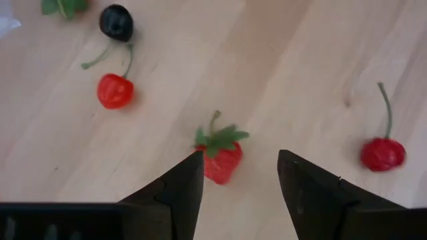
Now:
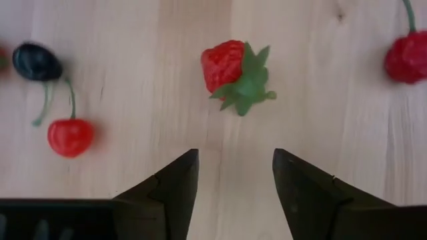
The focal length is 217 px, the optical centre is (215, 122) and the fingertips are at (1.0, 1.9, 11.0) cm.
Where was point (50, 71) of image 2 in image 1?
[123, 34]
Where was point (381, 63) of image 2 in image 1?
[359, 149]
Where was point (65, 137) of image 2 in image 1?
[112, 90]
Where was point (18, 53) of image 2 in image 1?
[109, 10]
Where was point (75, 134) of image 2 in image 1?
[121, 91]
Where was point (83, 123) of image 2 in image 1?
[130, 85]
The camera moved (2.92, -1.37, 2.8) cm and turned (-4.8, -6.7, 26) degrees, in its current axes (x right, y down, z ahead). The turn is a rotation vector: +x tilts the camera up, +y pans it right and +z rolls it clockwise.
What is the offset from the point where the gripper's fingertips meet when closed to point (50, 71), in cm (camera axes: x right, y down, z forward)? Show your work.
In image 1: (123, 34)
Lens distortion: small
Corrected for the turn = (123, 34) rotated by (4.8, 6.7, -26) degrees = (117, 61)
Parallax in x = 117 - 50 = 67 px
Pixels from centre = 117 - 215 = -98 px
Depth = (focal length · move right - pixels from centre · move ahead) / parallax = (217 · 2.92 - (-98) · 2.8) / 67 = (633.64 - (-274.4)) / 67 = 908.04 / 67 = 13.6 cm
Right of the camera ≈ -10.5 cm
Down from the camera ≈ -3.2 cm
Offset = (right, down, depth) - fingertips = (-10.5, -3.2, 13.6) - (1.0, 1.9, 11.0) = (-11.5, -5.1, 2.6) cm
If I closed now, would that point be between the fingertips? no
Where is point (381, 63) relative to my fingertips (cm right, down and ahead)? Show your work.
In image 1: (359, 149)
Lens distortion: small
Corrected for the turn = (359, 149) rotated by (4.8, 6.7, -26) degrees = (392, 55)
Parallax in x = 392 - 381 = 11 px
Pixels from centre = 392 - 215 = 177 px
Depth = (focal length · move right - pixels from centre · move ahead) / parallax = (217 · 2.92 - 177 · 2.8) / 11 = (633.64 - 495.6) / 11 = 138.04 / 11 = 12.5 cm
Right of the camera ≈ 9.7 cm
Down from the camera ≈ -3.5 cm
Offset = (right, down, depth) - fingertips = (9.7, -3.5, 12.5) - (1.0, 1.9, 11.0) = (8.7, -5.4, 1.5) cm
If I closed now, would that point be between the fingertips? no
